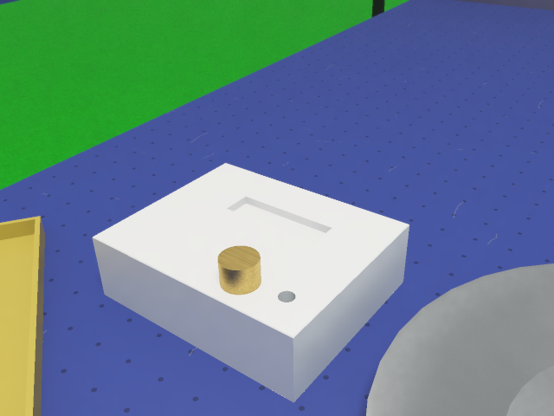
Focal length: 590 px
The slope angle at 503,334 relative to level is 13 degrees.
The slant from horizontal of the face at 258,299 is 0 degrees.
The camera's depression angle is 31 degrees.
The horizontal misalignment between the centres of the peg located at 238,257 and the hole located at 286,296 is 2.4 cm.
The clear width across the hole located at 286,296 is 0.8 cm.
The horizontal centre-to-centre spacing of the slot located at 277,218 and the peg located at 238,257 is 5.9 cm.
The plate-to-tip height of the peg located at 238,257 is 1.4 cm.
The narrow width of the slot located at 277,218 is 1.7 cm.
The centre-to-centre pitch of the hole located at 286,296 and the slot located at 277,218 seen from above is 6.8 cm.
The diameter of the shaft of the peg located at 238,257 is 2.0 cm.
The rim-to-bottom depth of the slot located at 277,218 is 0.5 cm.
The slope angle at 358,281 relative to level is 89 degrees.
